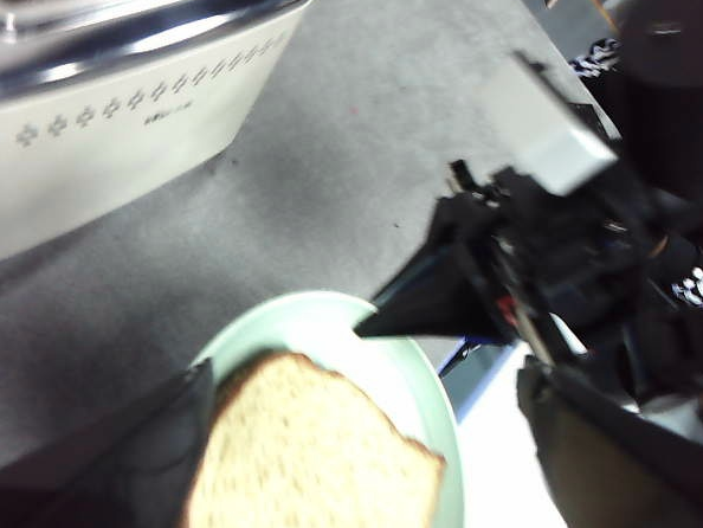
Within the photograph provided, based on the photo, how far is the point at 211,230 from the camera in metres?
0.420

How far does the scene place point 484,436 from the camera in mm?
472

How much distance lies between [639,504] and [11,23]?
259 mm

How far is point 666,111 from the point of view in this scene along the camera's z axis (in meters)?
0.185

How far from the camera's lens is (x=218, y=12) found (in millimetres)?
274

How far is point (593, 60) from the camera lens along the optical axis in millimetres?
955

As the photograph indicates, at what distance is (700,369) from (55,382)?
453 millimetres

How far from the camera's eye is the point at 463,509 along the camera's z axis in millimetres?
246

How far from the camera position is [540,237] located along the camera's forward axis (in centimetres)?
22.5

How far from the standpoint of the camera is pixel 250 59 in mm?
322

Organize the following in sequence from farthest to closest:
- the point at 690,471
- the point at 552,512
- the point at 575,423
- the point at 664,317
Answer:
the point at 552,512, the point at 664,317, the point at 575,423, the point at 690,471

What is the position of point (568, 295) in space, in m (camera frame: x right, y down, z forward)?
(0.096, 0.014, 0.234)

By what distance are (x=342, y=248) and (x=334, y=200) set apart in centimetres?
4.9

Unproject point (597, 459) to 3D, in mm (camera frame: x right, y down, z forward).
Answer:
(44, 35, 95)

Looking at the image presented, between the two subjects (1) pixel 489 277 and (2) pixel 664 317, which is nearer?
(1) pixel 489 277

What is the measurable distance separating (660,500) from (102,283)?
36.1cm

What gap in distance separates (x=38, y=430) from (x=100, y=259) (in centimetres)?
11.4

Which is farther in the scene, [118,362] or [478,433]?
[478,433]

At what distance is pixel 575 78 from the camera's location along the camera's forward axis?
0.836m

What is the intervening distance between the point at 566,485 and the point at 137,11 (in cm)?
25.4

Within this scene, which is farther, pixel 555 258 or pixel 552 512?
pixel 552 512

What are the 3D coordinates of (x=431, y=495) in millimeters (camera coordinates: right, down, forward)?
(31, 88, 205)

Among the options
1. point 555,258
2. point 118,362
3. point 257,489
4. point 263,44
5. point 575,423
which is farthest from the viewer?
point 118,362
